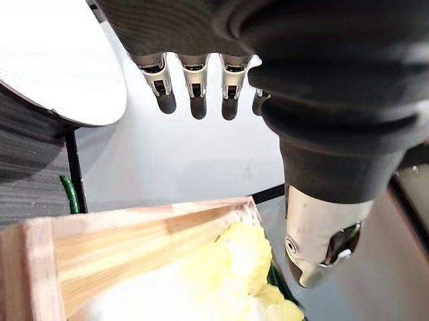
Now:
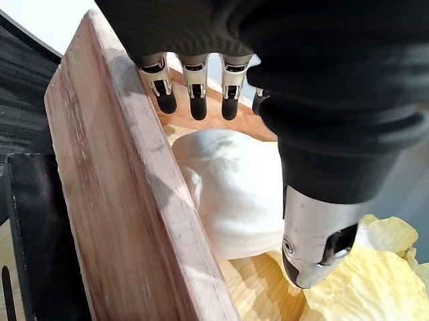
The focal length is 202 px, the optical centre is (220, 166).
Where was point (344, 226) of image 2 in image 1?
on the gripper
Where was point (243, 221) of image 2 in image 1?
out of view
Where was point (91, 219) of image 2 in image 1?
out of view
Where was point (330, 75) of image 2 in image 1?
on the gripper
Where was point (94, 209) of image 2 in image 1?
out of view
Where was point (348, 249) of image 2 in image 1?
on the gripper
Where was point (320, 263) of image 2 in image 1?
on the gripper
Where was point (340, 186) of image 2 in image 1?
on the gripper
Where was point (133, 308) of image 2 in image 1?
out of view
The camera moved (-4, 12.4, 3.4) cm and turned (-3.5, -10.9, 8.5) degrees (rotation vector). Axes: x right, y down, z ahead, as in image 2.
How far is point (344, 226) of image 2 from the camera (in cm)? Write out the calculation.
Same point in image 1: it moves with the camera, so can't triangulate
Depth by eye ≈ 7.5 cm
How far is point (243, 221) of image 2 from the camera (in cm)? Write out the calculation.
Same point in image 1: out of view, so can't triangulate
Depth by eye ≈ 14.5 cm
